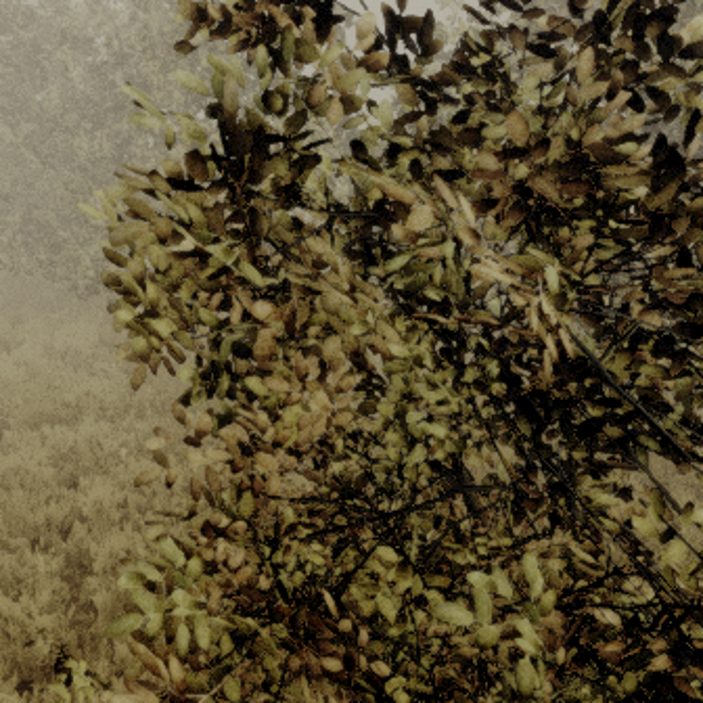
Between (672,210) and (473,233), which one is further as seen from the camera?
(672,210)

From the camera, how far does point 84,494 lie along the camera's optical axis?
644 centimetres

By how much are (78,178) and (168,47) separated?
124 inches

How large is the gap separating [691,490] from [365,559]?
736cm

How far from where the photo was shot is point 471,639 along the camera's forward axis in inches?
68.9

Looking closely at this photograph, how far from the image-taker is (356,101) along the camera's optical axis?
1340mm

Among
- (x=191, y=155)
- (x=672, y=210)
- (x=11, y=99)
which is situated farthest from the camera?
(x=11, y=99)

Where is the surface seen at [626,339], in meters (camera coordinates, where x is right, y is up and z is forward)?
(0.67, 0.04, 1.79)

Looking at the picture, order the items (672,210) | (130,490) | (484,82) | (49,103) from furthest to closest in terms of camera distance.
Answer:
1. (49,103)
2. (130,490)
3. (484,82)
4. (672,210)

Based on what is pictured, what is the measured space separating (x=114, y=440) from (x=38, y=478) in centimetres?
121

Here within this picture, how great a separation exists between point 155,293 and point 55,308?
465 inches

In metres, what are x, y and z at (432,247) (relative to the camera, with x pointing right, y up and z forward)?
(0.13, 0.18, 1.16)

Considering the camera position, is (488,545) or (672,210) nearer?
(672,210)

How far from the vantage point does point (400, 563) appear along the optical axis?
168 cm

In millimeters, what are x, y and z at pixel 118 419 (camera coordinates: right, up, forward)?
(-2807, -806, 7725)

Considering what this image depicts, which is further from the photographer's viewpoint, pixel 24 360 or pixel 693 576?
pixel 24 360

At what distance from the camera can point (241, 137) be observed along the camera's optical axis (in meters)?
1.08

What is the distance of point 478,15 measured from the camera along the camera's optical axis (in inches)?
68.2

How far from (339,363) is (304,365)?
0.07 m

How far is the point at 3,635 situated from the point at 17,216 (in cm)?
843

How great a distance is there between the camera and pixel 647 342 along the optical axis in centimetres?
186

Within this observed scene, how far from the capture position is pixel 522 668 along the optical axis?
1.19 meters

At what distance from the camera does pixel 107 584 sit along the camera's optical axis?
5.48 meters
